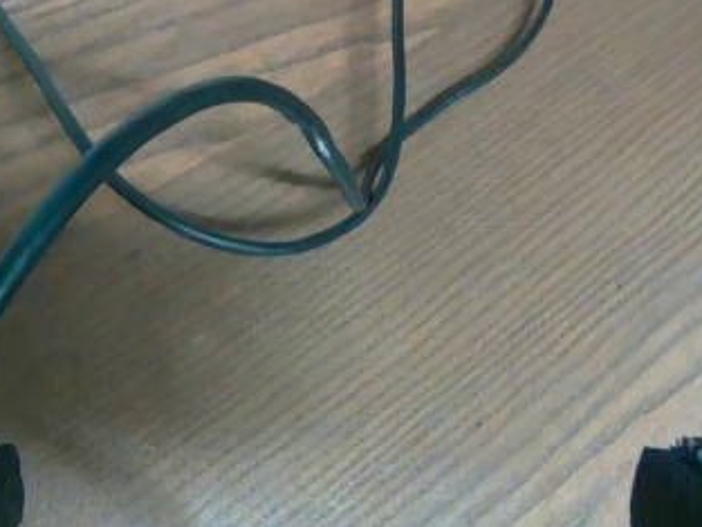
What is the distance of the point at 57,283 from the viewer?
234 mm

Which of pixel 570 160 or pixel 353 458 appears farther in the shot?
pixel 570 160

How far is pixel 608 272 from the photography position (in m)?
0.297

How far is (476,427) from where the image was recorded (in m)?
0.260

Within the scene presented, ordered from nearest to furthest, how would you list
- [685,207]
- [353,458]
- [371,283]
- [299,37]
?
[353,458]
[371,283]
[299,37]
[685,207]

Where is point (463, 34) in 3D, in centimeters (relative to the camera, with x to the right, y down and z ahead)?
(4.9, -10.1, 31.6)

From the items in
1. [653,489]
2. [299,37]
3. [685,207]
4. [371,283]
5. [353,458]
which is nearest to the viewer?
[653,489]

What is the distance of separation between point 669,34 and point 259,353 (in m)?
0.257

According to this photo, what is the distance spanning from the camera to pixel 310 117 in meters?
0.277

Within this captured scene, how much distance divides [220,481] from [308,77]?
0.155 meters

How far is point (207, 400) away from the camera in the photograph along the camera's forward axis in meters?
0.236

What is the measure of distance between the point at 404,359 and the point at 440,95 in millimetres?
114

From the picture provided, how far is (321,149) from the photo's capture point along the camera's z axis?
0.275 m

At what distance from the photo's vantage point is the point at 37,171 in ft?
0.799

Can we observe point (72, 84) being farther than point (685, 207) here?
No

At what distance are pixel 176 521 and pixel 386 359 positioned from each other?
0.086 metres

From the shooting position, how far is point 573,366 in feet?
0.914

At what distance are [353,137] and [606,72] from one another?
0.133m

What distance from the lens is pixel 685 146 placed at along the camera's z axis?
33.1cm

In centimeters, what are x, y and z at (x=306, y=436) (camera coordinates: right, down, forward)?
(-1.5, 5.6, 24.2)

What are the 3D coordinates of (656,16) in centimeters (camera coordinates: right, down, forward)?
(15.0, -12.1, 35.4)

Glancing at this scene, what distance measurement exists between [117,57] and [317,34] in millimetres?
80

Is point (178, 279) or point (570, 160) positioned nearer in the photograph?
point (178, 279)
